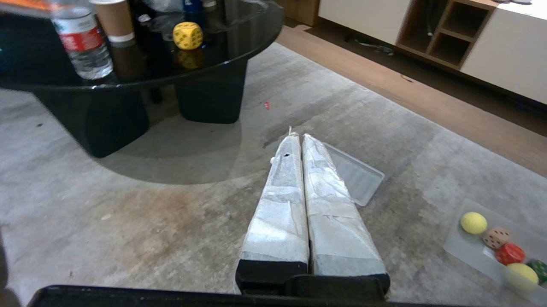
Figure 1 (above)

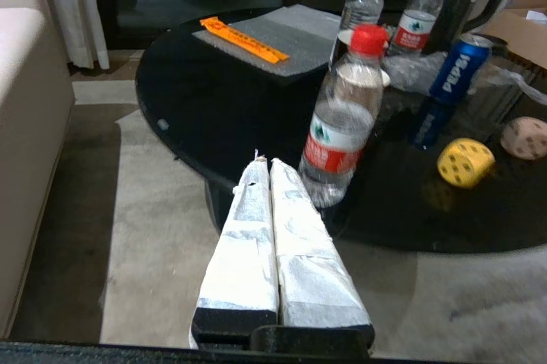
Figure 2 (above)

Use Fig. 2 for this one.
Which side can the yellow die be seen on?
Right.
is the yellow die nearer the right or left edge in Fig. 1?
Left.
